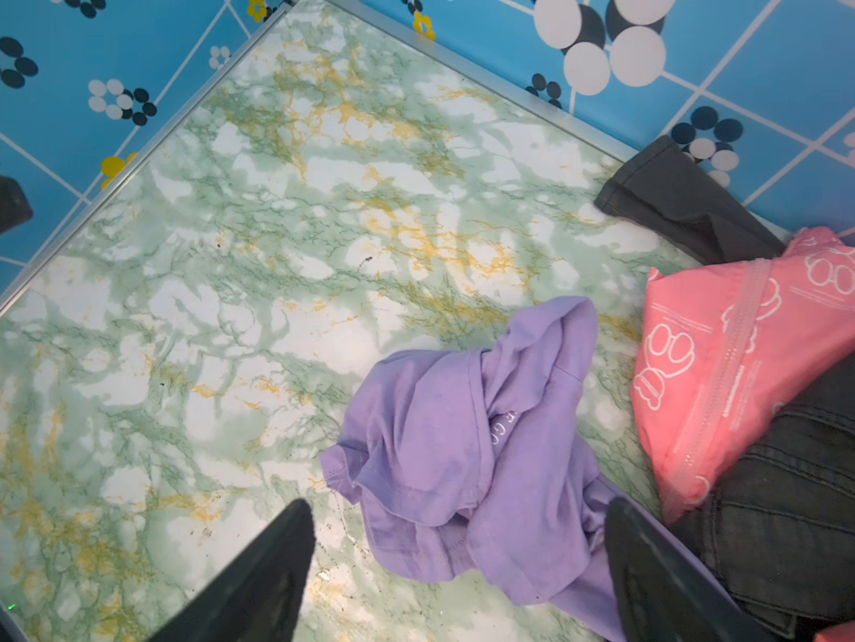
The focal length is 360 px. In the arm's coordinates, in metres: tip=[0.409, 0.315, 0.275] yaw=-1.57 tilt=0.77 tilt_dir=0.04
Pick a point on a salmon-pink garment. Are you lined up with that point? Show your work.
Salmon-pink garment: at (738, 344)
Going straight down, the gripper lands at: (461, 460)
Error right in the image ≈ 0.228 m
Error up in the image ≈ 0.082 m
Image right, in the arm's axes = (cos(yaw), sin(yaw)) = (cos(-1.57), sin(-1.57)) = (0.001, -1.000)
Image up, in the arm's axes = (-sin(yaw), cos(yaw)) = (1.000, 0.001)
Move = error right × image right + error up × image up = 0.228 × (0.001, -1.000) + 0.082 × (1.000, 0.001) = (0.082, -0.228) m
New position = tip + move = (0.409, 0.315) + (0.082, -0.228) = (0.491, 0.087) m
Distance to move = √(0.082² + (-0.228)²) = 0.242 m
Lined up (within 0.02 m)? 0.242 ≥ 0.02, so no
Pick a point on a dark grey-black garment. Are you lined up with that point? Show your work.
Dark grey-black garment: at (831, 501)
Going straight down, the gripper lands at: (461, 460)
Error right in the image ≈ 0.249 m
Error up in the image ≈ -0.025 m
Image right, in the arm's axes = (cos(yaw), sin(yaw)) = (cos(-1.57), sin(-1.57)) = (0.001, -1.000)
Image up, in the arm's axes = (-sin(yaw), cos(yaw)) = (1.000, 0.001)
Move = error right × image right + error up × image up = 0.249 × (0.001, -1.000) + (-0.025) × (1.000, 0.001) = (-0.025, -0.249) m
New position = tip + move = (0.409, 0.315) + (-0.025, -0.249) = (0.384, 0.066) m
Distance to move = √((-0.025)² + (-0.249)²) = 0.250 m
Lined up (within 0.02 m)? 0.250 ≥ 0.02, so no
